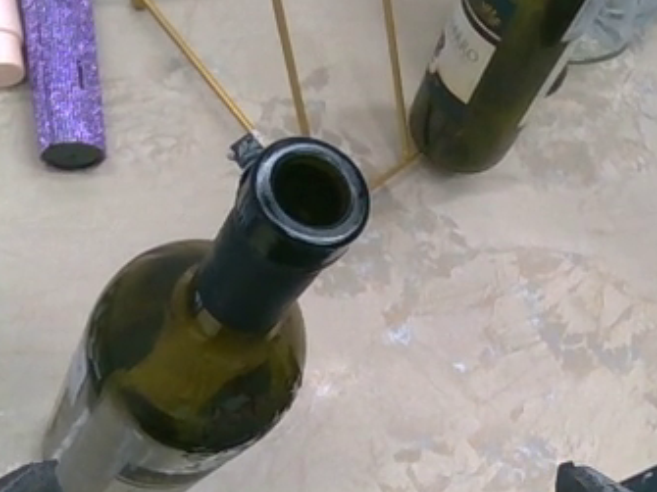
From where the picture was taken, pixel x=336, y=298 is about 528 mm away.
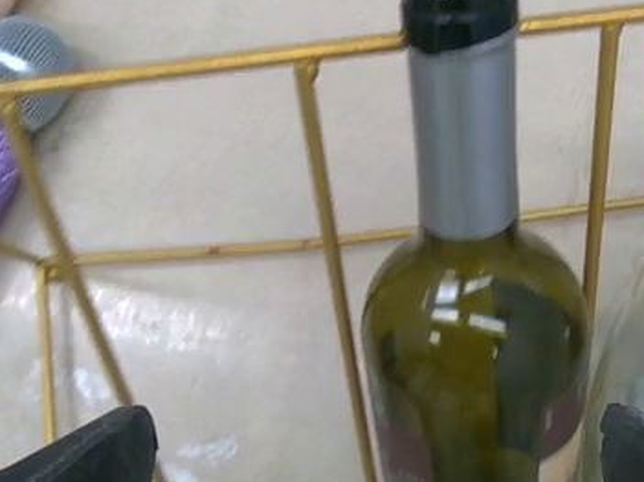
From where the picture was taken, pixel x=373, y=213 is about 427 mm away.
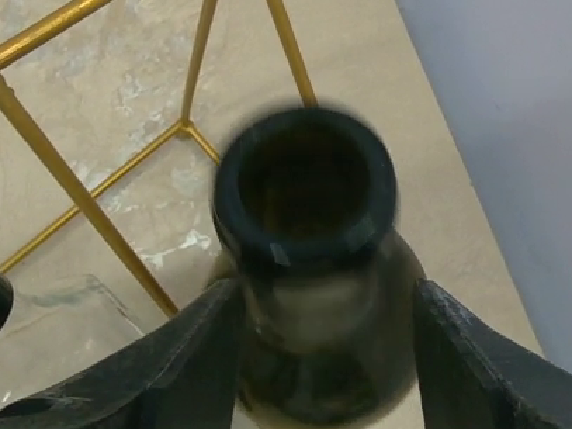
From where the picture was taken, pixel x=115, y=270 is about 354 mm away.
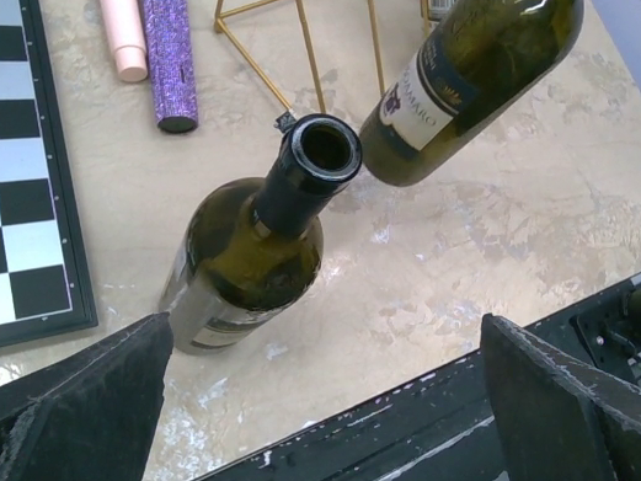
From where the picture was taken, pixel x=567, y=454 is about 92 mm away.
